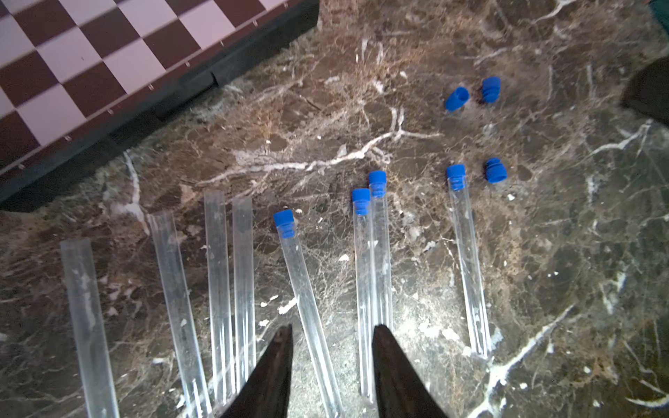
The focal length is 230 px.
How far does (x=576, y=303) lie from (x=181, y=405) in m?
0.353

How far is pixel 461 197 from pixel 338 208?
12.0cm

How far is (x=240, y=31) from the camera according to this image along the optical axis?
0.193 meters

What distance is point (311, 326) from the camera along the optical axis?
7.53 inches

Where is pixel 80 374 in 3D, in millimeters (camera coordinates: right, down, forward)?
(-176, 115, 166)

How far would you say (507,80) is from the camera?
10.10 inches

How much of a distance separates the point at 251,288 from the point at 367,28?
0.261 meters

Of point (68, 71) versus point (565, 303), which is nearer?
point (68, 71)

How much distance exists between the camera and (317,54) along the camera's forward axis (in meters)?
0.231

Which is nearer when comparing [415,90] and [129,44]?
[129,44]

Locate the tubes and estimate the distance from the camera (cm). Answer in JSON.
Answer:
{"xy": [217, 271], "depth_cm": 18.8}

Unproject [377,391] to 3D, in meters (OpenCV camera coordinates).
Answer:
(0.018, 0.065, 0.086)

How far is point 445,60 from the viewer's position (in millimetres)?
250

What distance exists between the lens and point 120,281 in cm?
17.9

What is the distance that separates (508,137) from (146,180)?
0.345 meters

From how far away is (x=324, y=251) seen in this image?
0.202 m

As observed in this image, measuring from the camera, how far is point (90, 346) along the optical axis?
168mm
